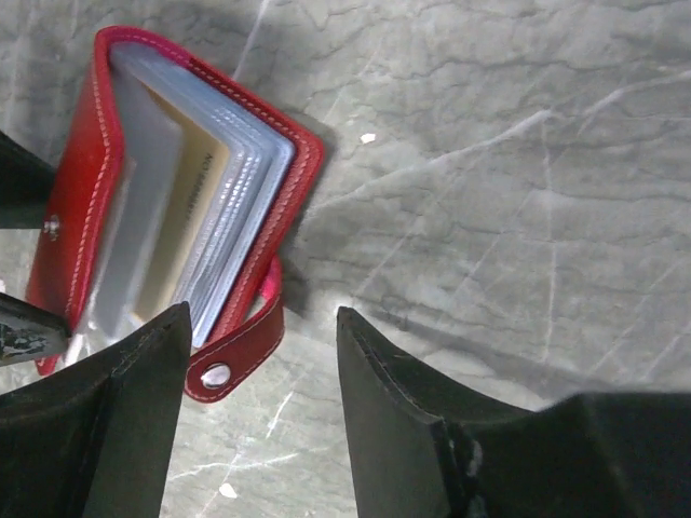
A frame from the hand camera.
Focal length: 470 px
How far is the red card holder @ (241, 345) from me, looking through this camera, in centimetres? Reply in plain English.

14.8 centimeters or so.

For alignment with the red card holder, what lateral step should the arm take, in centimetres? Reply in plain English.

0.6 centimeters left.

